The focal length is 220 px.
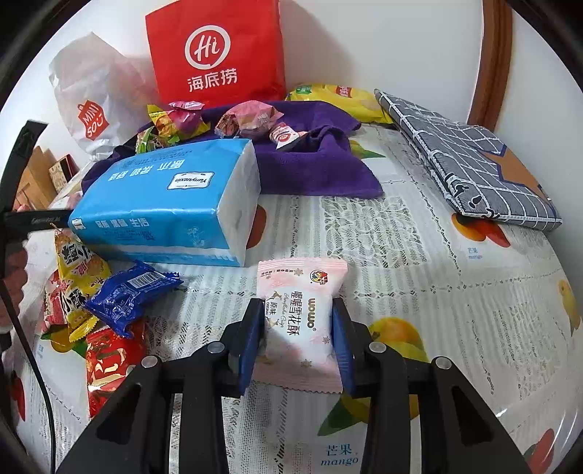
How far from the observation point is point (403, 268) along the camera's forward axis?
14.2cm

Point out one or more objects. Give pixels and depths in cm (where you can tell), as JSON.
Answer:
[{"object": "white Miniso bag", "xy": [91, 95]}, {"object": "yellow chip bag", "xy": [339, 98], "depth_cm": 31.5}, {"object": "pale pink WOWO snack packet", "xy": [301, 314], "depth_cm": 10.5}, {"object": "blue snack packet", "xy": [128, 295], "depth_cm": 10.4}, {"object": "red paper bag", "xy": [219, 55]}, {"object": "red snack packet", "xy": [109, 365]}]

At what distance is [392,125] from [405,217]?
0.252 m

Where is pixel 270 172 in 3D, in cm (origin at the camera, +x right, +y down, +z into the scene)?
(-2.1, -6.4, 18.2)

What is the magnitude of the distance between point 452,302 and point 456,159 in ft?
0.605

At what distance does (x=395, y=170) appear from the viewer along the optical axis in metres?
0.220

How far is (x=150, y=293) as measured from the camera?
0.377 feet

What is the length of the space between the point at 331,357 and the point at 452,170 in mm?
208

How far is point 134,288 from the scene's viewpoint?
0.366 ft

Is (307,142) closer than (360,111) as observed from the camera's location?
Yes

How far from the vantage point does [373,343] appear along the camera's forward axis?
0.078 meters

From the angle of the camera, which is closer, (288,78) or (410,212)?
(410,212)

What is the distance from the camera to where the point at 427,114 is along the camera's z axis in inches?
13.25

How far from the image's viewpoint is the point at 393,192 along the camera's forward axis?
0.640 ft

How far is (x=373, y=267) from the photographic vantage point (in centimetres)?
14.4

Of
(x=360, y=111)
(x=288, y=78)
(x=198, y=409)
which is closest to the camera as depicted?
(x=198, y=409)

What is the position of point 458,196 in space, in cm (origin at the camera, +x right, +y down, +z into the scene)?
(14.8, -4.7, 16.3)

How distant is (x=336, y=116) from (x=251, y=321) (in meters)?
0.291
